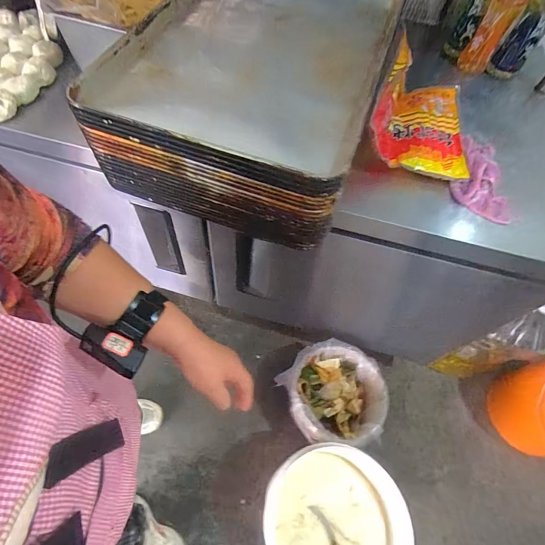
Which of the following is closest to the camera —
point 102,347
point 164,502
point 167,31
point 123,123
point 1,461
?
point 1,461

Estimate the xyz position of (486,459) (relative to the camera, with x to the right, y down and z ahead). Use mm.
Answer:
(713, 629, 1216)

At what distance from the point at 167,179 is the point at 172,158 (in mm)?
51

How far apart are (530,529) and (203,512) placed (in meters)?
1.01

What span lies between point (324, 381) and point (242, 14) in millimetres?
975

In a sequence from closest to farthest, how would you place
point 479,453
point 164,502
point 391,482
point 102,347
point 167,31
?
point 102,347
point 167,31
point 391,482
point 164,502
point 479,453

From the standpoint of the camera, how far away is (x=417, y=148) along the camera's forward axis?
2.147ft

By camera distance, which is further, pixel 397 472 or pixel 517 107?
pixel 397 472

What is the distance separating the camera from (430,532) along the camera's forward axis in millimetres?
1072

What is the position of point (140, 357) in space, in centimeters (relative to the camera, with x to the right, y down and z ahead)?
(-14.8, 9.1, 35.8)

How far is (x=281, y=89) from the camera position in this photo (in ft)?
1.85

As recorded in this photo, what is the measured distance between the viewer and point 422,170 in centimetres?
65.5

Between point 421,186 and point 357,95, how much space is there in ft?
0.84

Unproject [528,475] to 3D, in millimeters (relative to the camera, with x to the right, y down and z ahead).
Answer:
(843, 672, 1212)

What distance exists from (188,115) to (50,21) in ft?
1.62

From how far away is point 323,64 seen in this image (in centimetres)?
59.5

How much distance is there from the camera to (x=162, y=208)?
2.496 feet

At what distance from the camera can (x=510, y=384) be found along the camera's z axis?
3.918ft

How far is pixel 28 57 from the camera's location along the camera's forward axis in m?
0.69

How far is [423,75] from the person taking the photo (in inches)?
39.40

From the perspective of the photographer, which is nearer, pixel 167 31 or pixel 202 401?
pixel 167 31

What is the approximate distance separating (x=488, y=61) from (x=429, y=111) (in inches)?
14.16

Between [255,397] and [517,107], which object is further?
[255,397]
